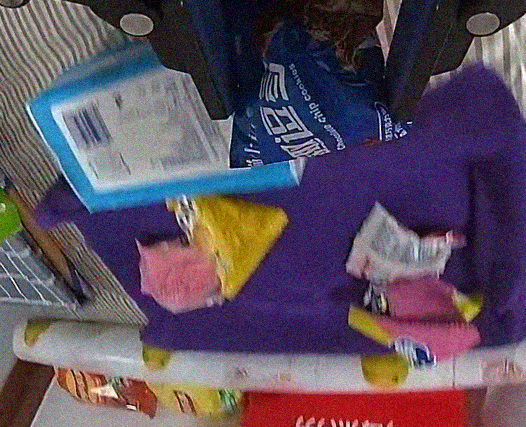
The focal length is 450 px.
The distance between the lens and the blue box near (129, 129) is 234 millimetres.
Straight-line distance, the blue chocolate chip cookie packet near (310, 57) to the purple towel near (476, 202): 203 millimetres.
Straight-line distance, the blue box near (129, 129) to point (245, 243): 114 millimetres.
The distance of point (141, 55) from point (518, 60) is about 203 millimetres.
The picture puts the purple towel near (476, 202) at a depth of 260 millimetres.
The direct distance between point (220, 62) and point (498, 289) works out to 258 millimetres.
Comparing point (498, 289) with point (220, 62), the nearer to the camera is point (220, 62).
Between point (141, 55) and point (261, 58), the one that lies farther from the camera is point (141, 55).
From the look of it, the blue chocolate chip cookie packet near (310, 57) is 102 millimetres from the camera.
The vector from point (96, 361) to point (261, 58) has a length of 502 millimetres.
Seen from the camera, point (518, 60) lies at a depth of 205 millimetres.
